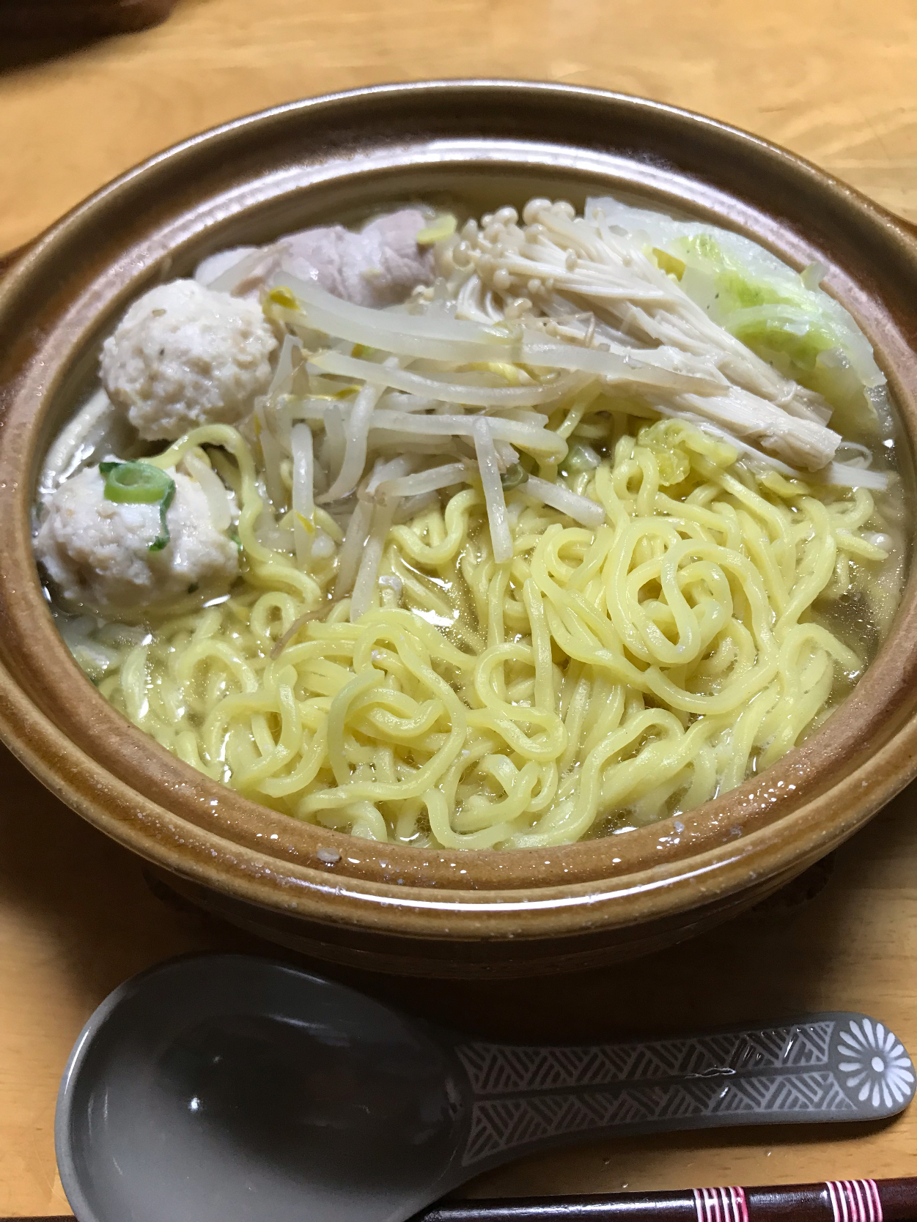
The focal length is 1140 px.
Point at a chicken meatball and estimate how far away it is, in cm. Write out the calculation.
Position in the image: (124, 545)
Endpoints: (38, 538), (236, 557)
Span in the image = √((236 − 38)² + (557 − 538)²) = 199 px
True span ≈ 3.9 cm
Distance = focal length × true span ÷ span in the image = 1140 × 3.9 ÷ 199 = 22.3 cm
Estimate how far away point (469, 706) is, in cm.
22.3
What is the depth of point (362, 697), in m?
0.212
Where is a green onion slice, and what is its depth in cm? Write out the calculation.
Position in the image: (141, 490)
Endpoints: (113, 462), (168, 545)
Span in the image = √((168 − 113)² + (545 − 462)²) = 100 px
True span ≈ 2.0 cm
Distance = focal length × true span ÷ span in the image = 1140 × 2.0 ÷ 100 = 22.8 cm
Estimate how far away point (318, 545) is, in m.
0.239
